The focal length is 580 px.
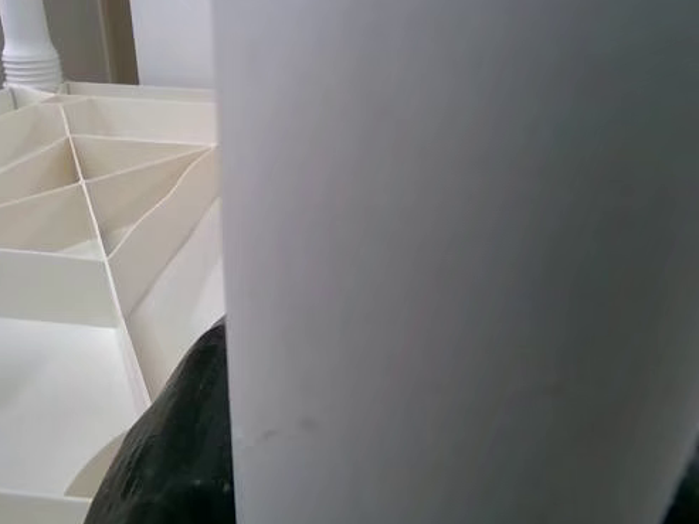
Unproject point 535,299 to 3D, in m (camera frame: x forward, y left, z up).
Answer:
(0.051, -0.016, -0.003)

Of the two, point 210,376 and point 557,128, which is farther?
point 210,376

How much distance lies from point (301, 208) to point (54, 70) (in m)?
0.568

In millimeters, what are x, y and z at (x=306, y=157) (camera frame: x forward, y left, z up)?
(51, 4, 9)

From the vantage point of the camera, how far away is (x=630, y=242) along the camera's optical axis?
49 millimetres

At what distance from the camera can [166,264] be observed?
294 mm

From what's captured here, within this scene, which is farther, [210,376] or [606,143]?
[210,376]

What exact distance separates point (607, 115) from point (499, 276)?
16 mm

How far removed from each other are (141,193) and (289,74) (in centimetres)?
33.1

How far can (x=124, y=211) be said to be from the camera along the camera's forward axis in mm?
341

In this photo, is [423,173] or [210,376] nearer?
[423,173]

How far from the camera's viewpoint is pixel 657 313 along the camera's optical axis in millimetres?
52

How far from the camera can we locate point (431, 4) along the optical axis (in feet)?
0.145

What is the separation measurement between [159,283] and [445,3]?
25.4cm

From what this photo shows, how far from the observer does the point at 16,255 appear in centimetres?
25.2

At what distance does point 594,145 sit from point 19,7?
59.1 centimetres

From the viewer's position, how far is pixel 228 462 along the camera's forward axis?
0.199 feet

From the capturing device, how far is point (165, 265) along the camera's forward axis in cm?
29.2

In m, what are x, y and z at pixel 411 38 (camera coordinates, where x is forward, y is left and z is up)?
(0.045, -0.005, 0.018)

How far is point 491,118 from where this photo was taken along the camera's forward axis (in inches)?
1.82
